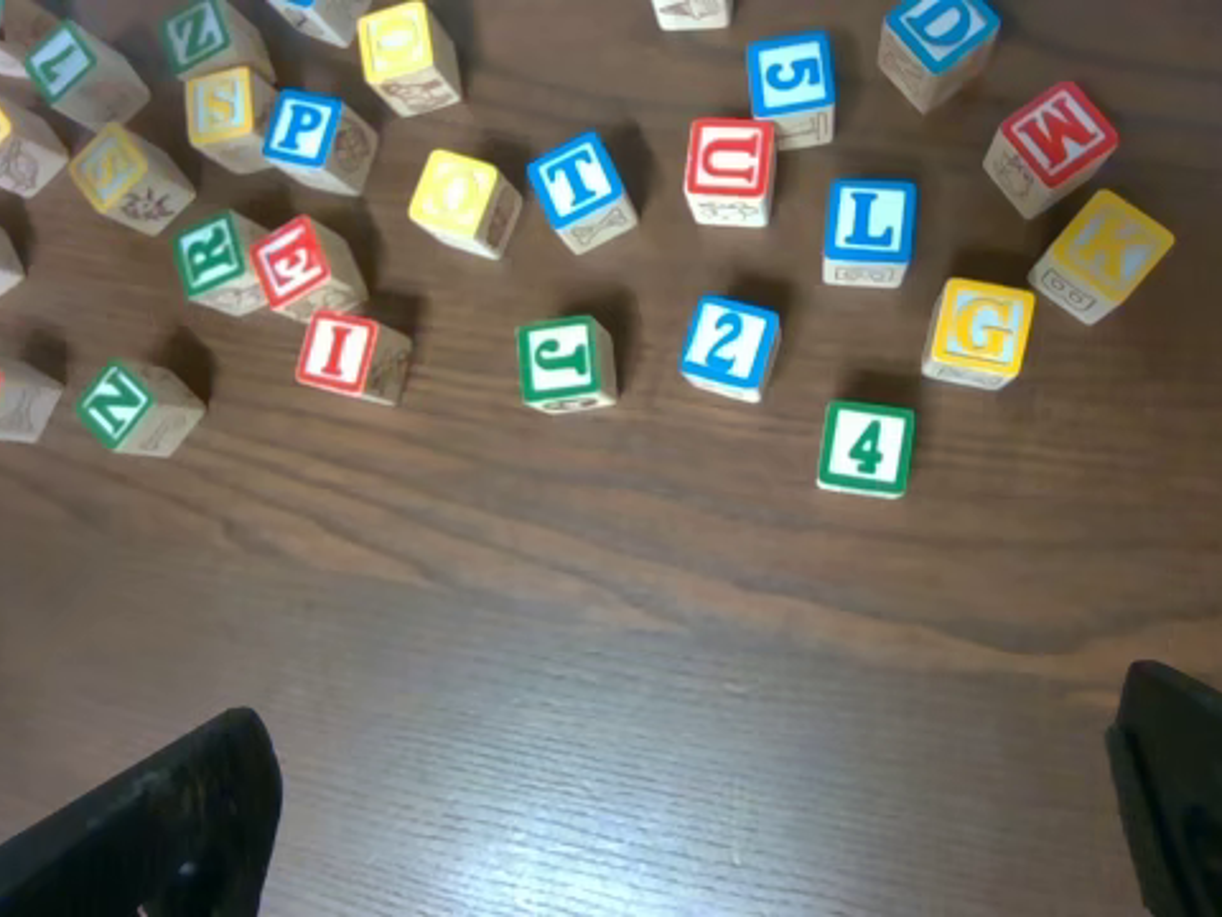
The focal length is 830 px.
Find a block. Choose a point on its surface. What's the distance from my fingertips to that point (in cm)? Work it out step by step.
Where the fingertips would meet: at (667, 758), depth ~ 9.5 cm
Block: at (1116, 243), depth ~ 27.8 cm
Forward = object depth - fingertip depth = 27.8 - 9.5 = 18.3 cm
Right of the fingertips ~ 15.2 cm
Down from the fingertips ~ -10.6 cm
Total distance = sqrt(forward**2 + right**2 + down**2) = sqrt(18.3**2 + 15.2**2 + (-10.6)**2) = 26.0 cm
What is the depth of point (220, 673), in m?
0.353
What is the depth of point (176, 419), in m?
0.352
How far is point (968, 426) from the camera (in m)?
0.311
